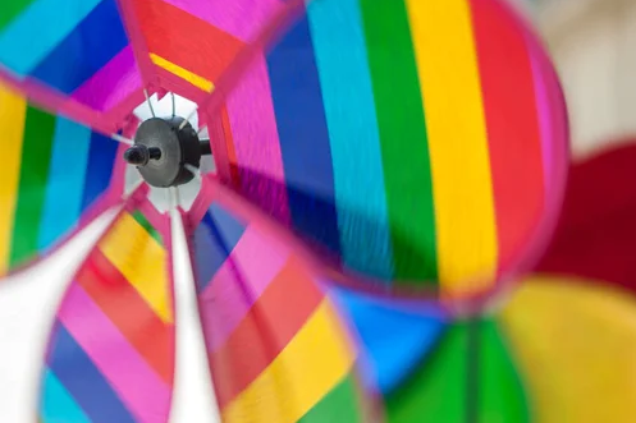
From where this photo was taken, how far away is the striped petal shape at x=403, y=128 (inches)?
16.0 inches
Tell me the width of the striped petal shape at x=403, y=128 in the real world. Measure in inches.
4.2 inches
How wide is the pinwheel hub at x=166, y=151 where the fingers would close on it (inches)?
0.9 inches
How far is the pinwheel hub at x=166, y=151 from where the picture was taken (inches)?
16.8 inches
